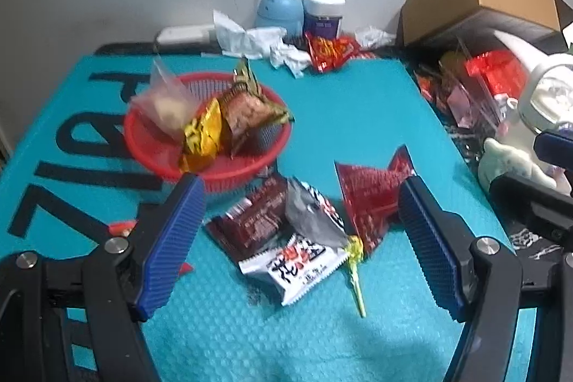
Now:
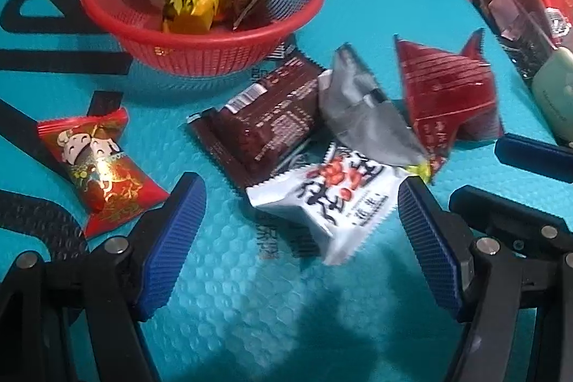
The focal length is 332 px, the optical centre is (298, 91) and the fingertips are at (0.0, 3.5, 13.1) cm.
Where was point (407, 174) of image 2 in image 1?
[343, 252]
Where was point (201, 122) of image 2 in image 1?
[211, 224]
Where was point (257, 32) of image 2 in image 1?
[242, 167]
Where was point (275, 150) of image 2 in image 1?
[257, 240]
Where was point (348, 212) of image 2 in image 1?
[299, 276]
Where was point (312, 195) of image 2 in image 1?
[275, 266]
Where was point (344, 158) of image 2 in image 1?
[297, 244]
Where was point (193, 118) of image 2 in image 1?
[207, 221]
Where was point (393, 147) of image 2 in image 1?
[330, 236]
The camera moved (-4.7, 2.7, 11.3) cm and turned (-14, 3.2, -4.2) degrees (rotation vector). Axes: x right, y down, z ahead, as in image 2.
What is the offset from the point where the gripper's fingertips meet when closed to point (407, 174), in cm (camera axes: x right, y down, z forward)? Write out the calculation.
In image 1: (343, 252)
Lens distortion: large, but it mostly cancels out here
With the camera's turn undone = (343, 252) rotated by (14, -3.2, 4.2) degrees = (313, 162)
Disparity in x = 313 - 407 = -94 px
Pixels from centre = 313 - 298 = 15 px
Depth = (focal length · move right - pixels from centre · move ahead) / disparity = (332 · (-4.7) - 15 · 11.3) / (-94) = (-1560.4 - 169.5) / (-94) = -1729.9 / (-94) = 18.4 cm
Right of the camera ≈ 6.4 cm
Down from the camera ≈ 4.9 cm
From the fingertips = (right, down, depth) - fingertips = (6.4, 4.9, 18.4) - (0.0, 3.5, 13.1) = (6.4, 1.4, 5.3) cm
Between the fingers? no
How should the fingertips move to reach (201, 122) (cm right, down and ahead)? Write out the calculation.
In image 1: (211, 224)
Lens distortion: too large to triangulate
Estimated depth ≈ 19.3 cm
Right of the camera ≈ -5.8 cm
Down from the camera ≈ 1.8 cm
From the fingertips = (right, down, depth) - fingertips = (-5.8, 1.8, 19.3) - (0.0, 3.5, 13.1) = (-5.8, -1.7, 6.2) cm
Between the fingers? no
